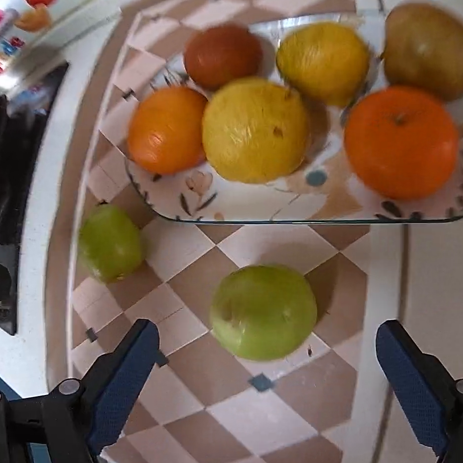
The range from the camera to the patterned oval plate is 18.1 cm.
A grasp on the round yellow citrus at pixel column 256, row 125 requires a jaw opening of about 5.7 cm.
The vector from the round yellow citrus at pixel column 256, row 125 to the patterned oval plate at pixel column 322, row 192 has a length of 6.1 cm.
